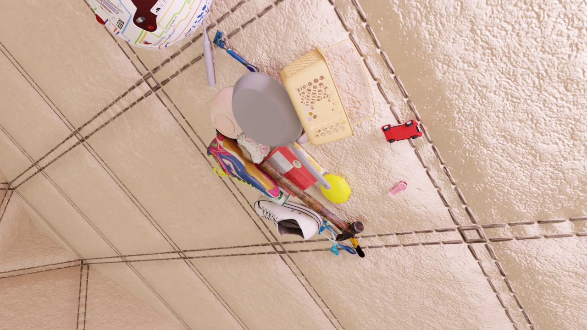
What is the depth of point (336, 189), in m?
1.109
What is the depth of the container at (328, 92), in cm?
88.9
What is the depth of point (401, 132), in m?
0.903
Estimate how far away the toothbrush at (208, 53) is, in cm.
107.8
